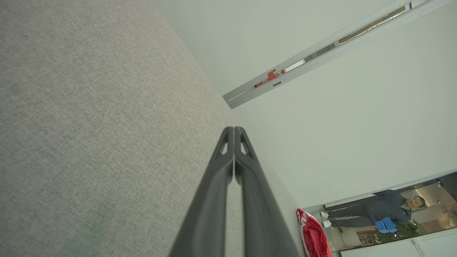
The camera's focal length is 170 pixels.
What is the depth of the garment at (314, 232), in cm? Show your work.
Actual span ≈ 6.7 cm
Edge pixels: (301, 236), (323, 230)
Apparent span = √((323 − 301)² + (236 − 230)²) = 23 px
Depth = focal length × actual span ÷ apparent span = 170 × 6.7 ÷ 23 = 49.5 cm
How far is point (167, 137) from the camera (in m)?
0.23
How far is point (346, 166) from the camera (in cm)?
95.1
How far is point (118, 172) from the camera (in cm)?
16.4
